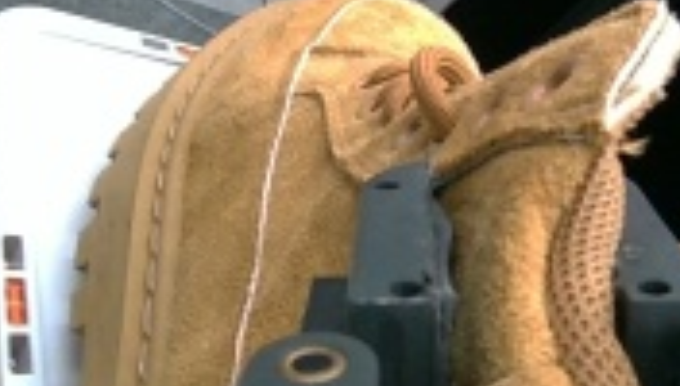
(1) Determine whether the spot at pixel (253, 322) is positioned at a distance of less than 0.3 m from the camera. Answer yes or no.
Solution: yes
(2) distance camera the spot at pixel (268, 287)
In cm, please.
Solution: approximately 14.5 cm
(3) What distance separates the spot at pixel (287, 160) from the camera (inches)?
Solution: approximately 6.3 in
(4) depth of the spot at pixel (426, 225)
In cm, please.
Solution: approximately 9.3 cm
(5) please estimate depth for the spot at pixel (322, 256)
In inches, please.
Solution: approximately 5.5 in
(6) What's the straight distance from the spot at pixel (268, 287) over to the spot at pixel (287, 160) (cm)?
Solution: approximately 2.8 cm
